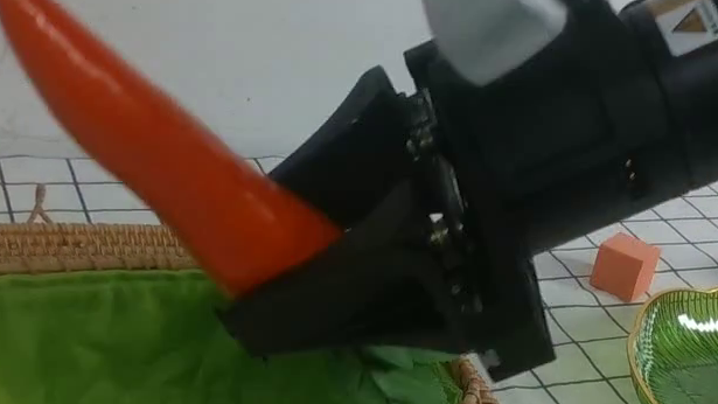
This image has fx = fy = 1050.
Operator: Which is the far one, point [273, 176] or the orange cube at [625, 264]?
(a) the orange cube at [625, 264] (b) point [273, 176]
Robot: (a)
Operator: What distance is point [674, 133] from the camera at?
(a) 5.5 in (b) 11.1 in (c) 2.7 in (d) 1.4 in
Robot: (b)
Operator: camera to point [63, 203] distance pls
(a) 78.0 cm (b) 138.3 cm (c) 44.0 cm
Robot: (a)
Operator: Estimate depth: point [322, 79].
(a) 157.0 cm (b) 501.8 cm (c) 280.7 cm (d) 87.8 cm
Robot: (d)
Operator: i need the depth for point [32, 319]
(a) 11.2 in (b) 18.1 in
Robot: (b)
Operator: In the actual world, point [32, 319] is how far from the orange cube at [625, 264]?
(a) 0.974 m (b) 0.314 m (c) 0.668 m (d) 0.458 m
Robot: (d)
